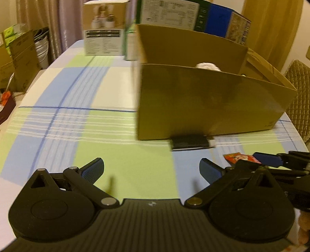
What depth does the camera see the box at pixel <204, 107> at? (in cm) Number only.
18.7
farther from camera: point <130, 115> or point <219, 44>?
point <219, 44>
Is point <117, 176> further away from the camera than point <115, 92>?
nope
